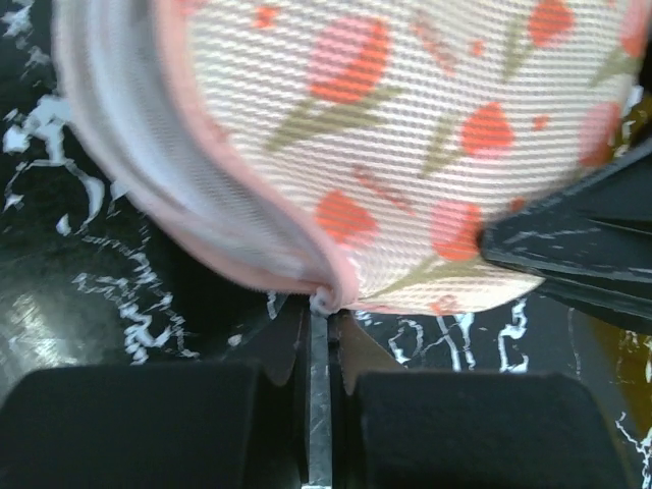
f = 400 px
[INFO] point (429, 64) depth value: 11.8 cm
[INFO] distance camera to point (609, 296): 14.0 cm
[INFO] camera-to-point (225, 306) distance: 16.2 cm
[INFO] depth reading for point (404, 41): 11.3 cm
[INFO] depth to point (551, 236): 13.2 cm
